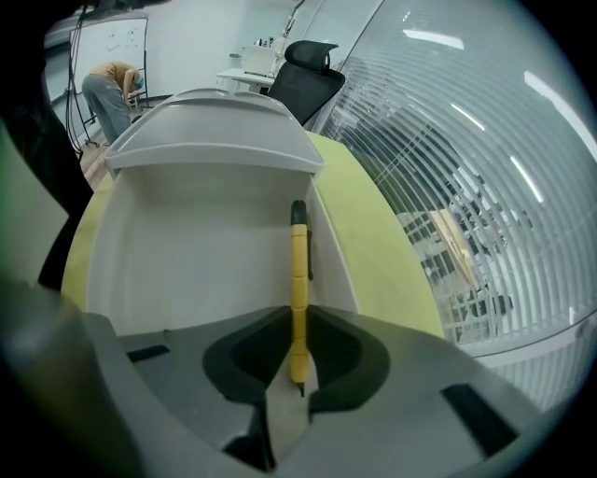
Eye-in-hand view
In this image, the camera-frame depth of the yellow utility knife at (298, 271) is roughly 10.5 centimetres.
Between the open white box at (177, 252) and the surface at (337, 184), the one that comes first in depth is the open white box at (177, 252).
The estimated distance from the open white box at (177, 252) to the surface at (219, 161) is 9.8 centimetres.
